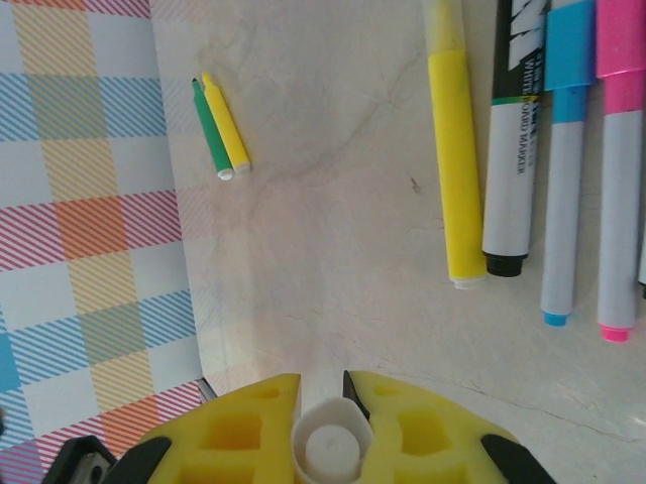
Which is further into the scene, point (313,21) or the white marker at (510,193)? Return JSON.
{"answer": "point (313,21)"}
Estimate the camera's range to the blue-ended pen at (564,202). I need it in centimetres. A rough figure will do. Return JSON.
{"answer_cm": 13}
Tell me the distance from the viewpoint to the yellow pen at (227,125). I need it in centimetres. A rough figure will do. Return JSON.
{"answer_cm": 36}
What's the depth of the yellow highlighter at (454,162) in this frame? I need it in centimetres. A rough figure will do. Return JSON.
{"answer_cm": 17}
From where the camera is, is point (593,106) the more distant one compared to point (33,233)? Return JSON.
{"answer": false}
